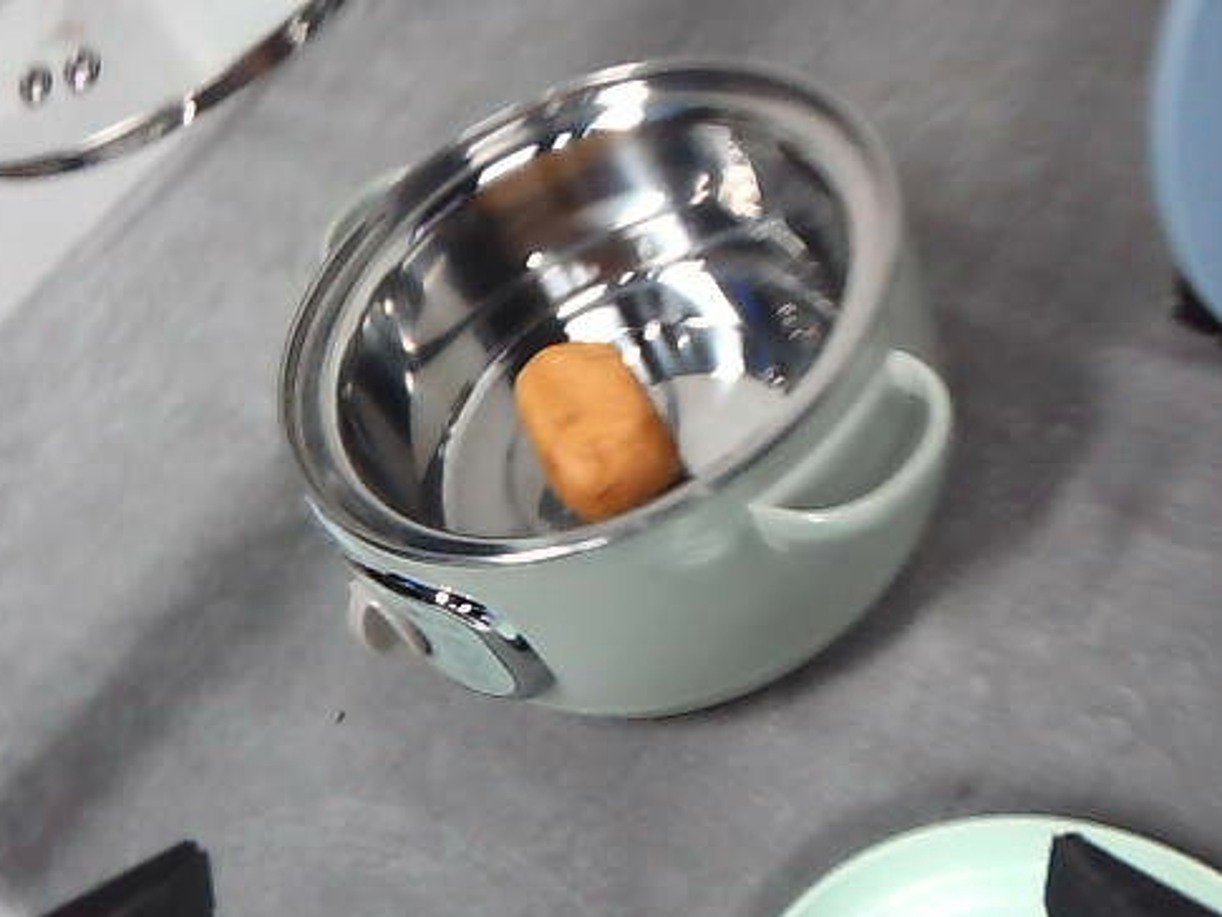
I need the width of the open steamer.
Approximately 221 mm
The potato at column 600, row 429 to the open steamer at column 658, row 618, how far?
Approximately 86 mm
